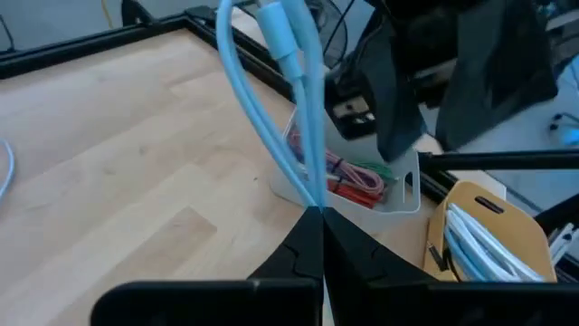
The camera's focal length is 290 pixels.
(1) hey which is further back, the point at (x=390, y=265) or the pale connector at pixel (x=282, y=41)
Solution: The pale connector at pixel (x=282, y=41) is further.
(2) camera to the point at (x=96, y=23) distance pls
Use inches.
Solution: 74.3 inches, roughly.
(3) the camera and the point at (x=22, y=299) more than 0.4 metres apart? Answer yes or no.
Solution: no
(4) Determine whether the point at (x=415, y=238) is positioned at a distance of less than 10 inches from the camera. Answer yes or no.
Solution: no
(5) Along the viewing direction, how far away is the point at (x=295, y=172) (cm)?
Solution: Estimated at 10.9 centimetres.
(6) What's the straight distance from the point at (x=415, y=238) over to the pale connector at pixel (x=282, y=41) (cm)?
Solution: The distance is about 42.1 centimetres.
